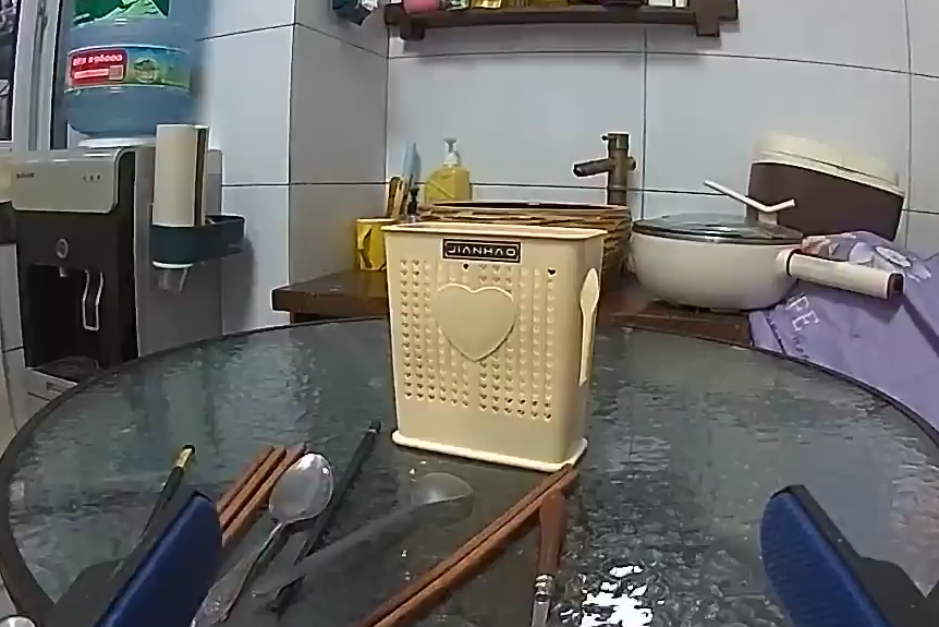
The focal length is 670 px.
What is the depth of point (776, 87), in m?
1.27
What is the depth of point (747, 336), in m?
0.92
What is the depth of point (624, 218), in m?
1.12
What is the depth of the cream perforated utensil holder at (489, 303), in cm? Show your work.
Actual span: about 16.0 cm
Edge pixels: (481, 459), (495, 224)
Span in the image = sqrt((495 - 481)^2 + (459 - 224)^2) = 235 px
Distance = focal length * actual span / span in the image = 670 * 16.0 / 235 = 45.6 cm
